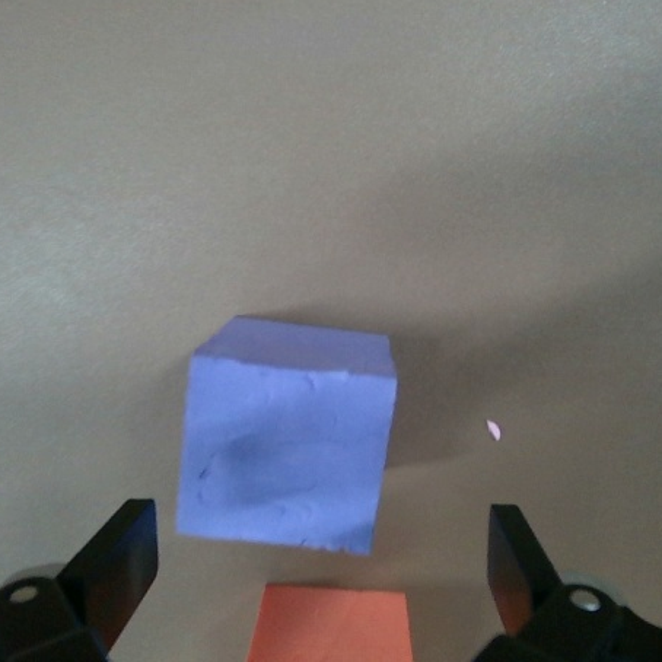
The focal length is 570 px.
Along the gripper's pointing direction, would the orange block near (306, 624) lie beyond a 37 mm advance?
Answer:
yes
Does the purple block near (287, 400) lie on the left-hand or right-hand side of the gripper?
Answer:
left
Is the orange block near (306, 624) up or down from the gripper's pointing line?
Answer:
down
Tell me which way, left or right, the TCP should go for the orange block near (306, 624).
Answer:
left
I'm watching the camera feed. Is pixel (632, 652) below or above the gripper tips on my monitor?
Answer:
below
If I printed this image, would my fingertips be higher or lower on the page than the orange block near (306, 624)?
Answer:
higher
